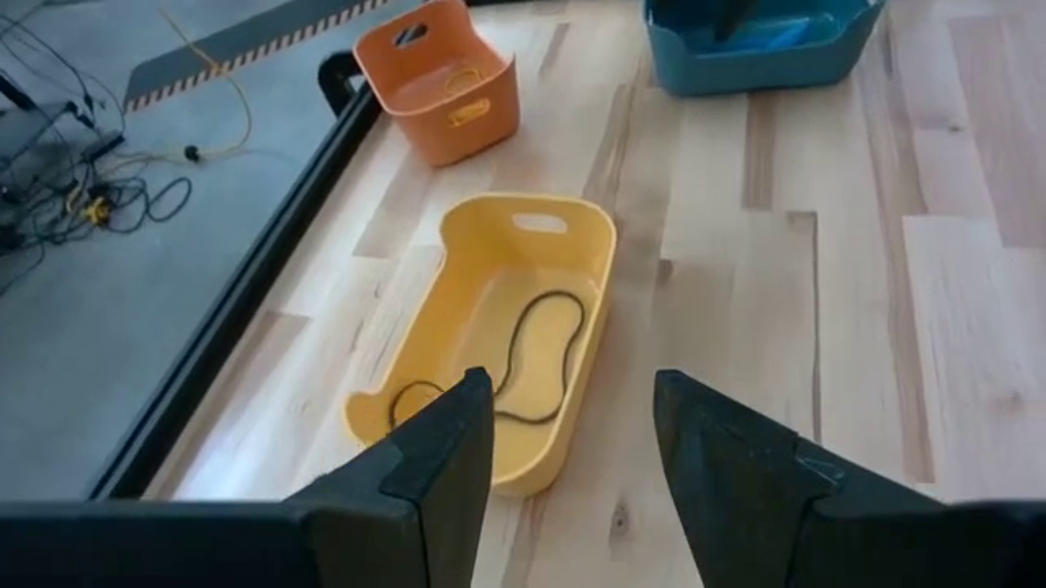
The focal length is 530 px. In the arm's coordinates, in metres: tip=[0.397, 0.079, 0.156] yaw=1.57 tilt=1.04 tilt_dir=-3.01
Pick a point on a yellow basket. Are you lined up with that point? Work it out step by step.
Yellow basket: at (528, 244)
Going straight down, the gripper lands at: (633, 563)
Offset right in the picture ≈ -0.039 m
Offset up in the picture ≈ 0.171 m
Picture right, in the arm's axes = (cos(yaw), sin(yaw)) = (cos(1.57), sin(1.57)) = (0.001, 1.000)
Picture up, in the arm's axes = (-sin(yaw), cos(yaw)) = (-1.000, 0.001)
Move = offset right × picture right + offset up × picture up = -0.039 × (0.001, 1.000) + 0.171 × (-1.000, 0.001) = (-0.171, -0.039) m
New position = tip + move = (0.397, 0.079) + (-0.171, -0.039) = (0.226, 0.040) m
Length of the move = √((-0.171)² + (-0.039)²) = 0.175 m
Lined up (within 0.02 m)? 0.175 ≥ 0.02, so no
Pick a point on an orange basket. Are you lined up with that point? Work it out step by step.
Orange basket: at (442, 79)
Going straight down, the gripper lands at: (633, 563)
Offset right in the picture ≈ -0.122 m
Offset up in the picture ≈ 0.408 m
Picture right, in the arm's axes = (cos(yaw), sin(yaw)) = (cos(1.57), sin(1.57)) = (0.001, 1.000)
Picture up, in the arm's axes = (-sin(yaw), cos(yaw)) = (-1.000, 0.001)
Move = offset right × picture right + offset up × picture up = -0.122 × (0.001, 1.000) + 0.408 × (-1.000, 0.001) = (-0.408, -0.122) m
New position = tip + move = (0.397, 0.079) + (-0.408, -0.122) = (-0.011, -0.043) m
Length of the move = √((-0.408)² + (-0.122)²) = 0.426 m
Lined up (within 0.02 m)? 0.426 ≥ 0.02, so no
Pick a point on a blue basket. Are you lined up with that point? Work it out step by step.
Blue basket: at (772, 54)
Going straight down, the gripper lands at: (633, 563)
Offset right in the picture ≈ 0.133 m
Offset up in the picture ≈ 0.296 m
Picture right, in the arm's axes = (cos(yaw), sin(yaw)) = (cos(1.57), sin(1.57)) = (0.001, 1.000)
Picture up, in the arm's axes = (-sin(yaw), cos(yaw)) = (-1.000, 0.001)
Move = offset right × picture right + offset up × picture up = 0.133 × (0.001, 1.000) + 0.296 × (-1.000, 0.001) = (-0.296, 0.133) m
New position = tip + move = (0.397, 0.079) + (-0.296, 0.133) = (0.101, 0.212) m
Length of the move = √((-0.296)² + 0.133²) = 0.325 m
Lined up (within 0.02 m)? 0.325 ≥ 0.02, so no
